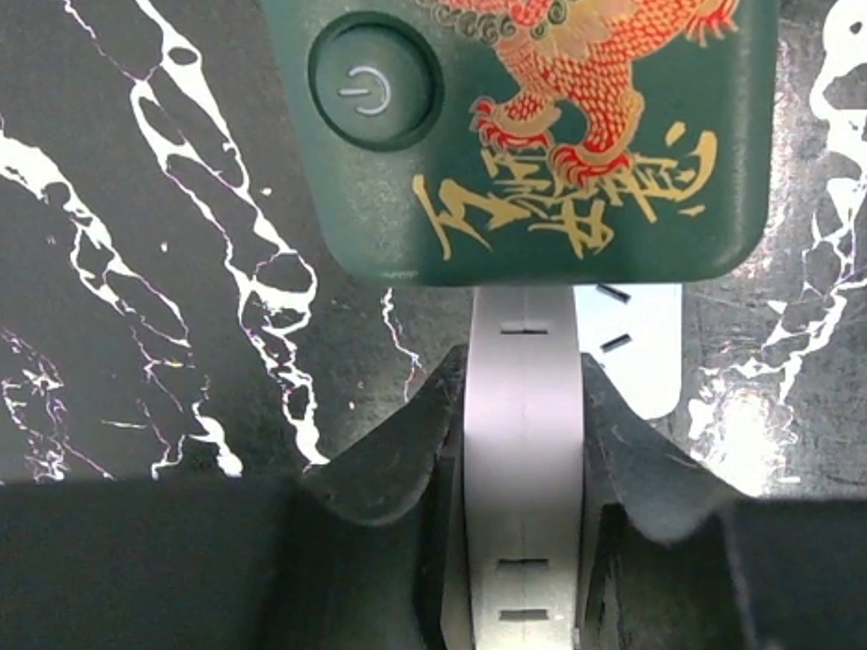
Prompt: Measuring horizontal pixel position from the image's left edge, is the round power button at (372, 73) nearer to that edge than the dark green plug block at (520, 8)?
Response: Yes.

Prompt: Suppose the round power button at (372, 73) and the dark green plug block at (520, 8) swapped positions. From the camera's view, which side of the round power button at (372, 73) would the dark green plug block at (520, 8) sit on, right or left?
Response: Left.

